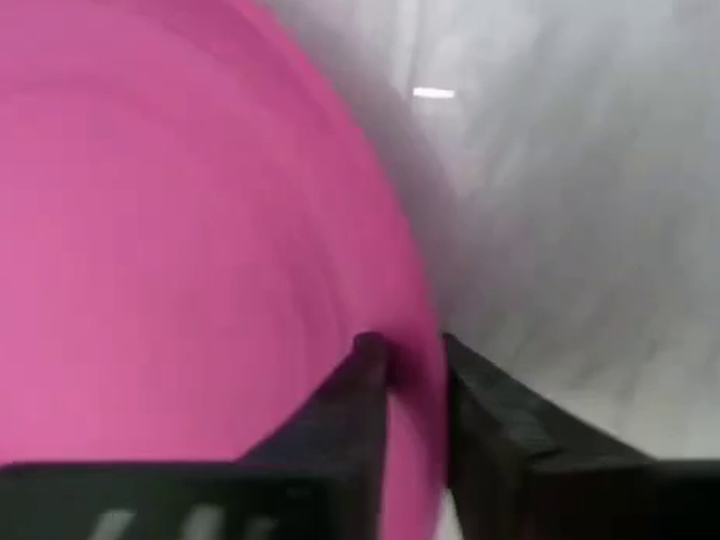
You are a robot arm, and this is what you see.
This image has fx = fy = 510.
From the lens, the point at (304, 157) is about 4.2 inches away.
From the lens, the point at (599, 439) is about 2.4 inches away.
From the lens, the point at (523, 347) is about 4.3 inches away.
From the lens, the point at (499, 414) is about 2.7 inches away.
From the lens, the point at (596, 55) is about 3.6 inches away.
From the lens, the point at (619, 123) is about 3.7 inches away.
